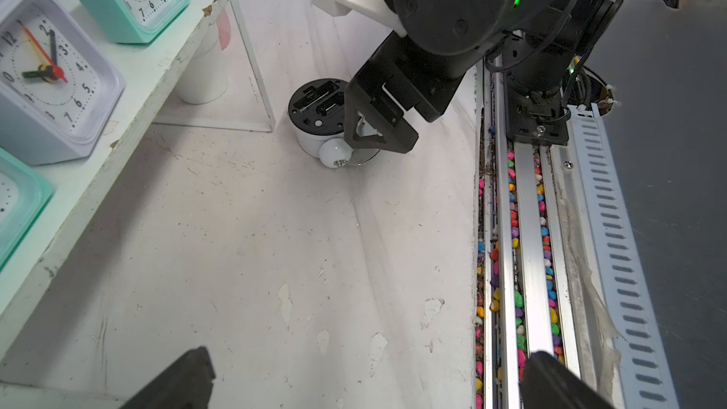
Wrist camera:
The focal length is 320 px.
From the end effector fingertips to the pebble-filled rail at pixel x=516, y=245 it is 28 cm.
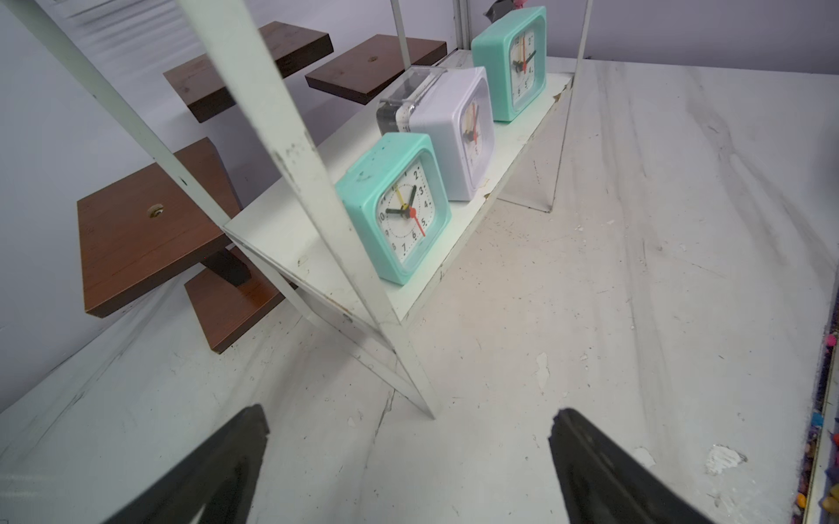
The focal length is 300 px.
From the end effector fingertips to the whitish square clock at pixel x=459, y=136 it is 14 cm.
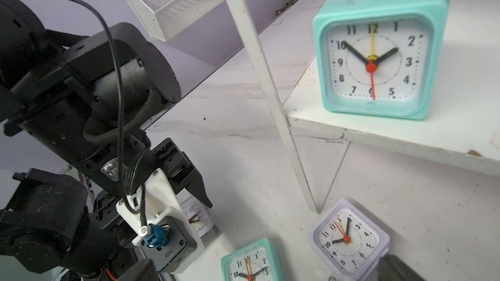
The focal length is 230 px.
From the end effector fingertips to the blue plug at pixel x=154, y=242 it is 14 cm.
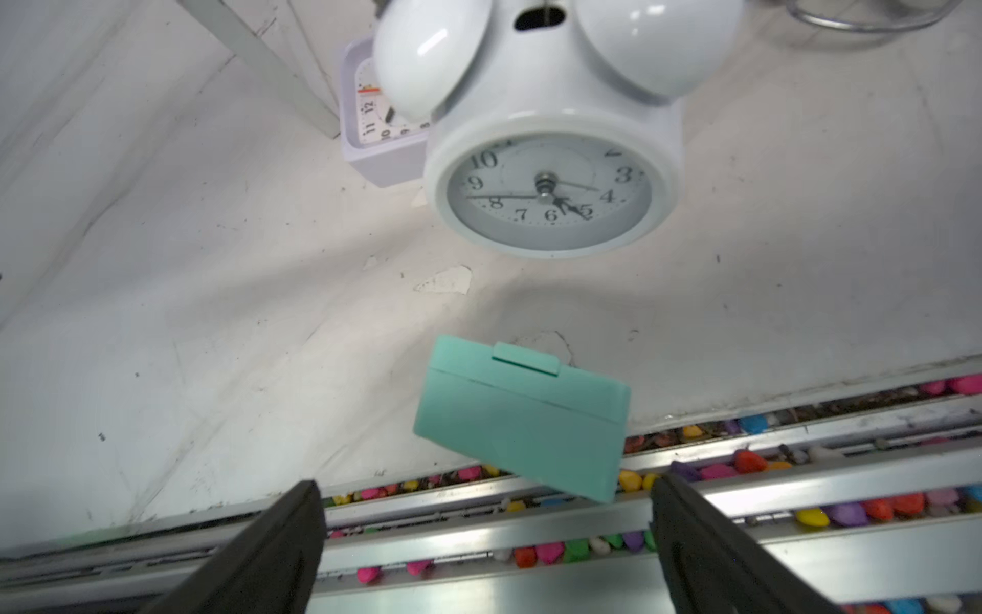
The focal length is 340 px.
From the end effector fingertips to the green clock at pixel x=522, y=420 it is 2 cm.
